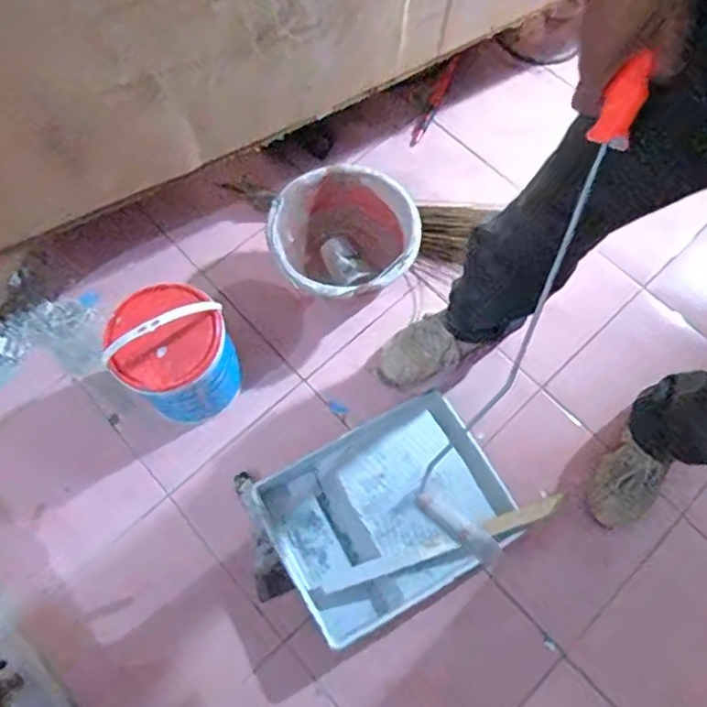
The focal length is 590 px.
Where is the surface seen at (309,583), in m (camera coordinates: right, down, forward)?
(-0.066, 0.352, 0.902)

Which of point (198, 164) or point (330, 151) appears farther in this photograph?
point (330, 151)

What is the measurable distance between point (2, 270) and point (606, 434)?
103.7cm

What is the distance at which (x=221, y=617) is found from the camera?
0.896 m

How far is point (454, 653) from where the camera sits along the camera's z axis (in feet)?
2.968

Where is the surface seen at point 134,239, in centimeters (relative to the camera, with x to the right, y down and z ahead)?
(-42.5, -22.1, 114.3)

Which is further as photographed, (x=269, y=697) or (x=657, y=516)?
(x=657, y=516)

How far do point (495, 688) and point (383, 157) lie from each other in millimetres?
997

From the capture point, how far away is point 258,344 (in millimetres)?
1077

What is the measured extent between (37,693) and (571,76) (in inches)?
61.22

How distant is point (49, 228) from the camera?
0.905m

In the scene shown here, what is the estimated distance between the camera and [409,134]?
1257 millimetres

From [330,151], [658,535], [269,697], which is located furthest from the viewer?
[330,151]

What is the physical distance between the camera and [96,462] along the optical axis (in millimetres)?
1004

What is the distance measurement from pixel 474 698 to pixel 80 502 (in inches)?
27.24

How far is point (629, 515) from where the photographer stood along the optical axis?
94.9cm

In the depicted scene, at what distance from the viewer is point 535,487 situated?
97.3 cm

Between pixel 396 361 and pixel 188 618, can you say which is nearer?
pixel 188 618

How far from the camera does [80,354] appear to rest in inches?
41.76

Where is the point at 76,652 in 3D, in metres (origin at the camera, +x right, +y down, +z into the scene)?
(-0.397, 0.429, 0.847)

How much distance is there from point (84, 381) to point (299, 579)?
0.511 metres

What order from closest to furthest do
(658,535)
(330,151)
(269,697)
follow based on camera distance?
(269,697)
(658,535)
(330,151)

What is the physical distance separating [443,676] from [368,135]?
1011mm
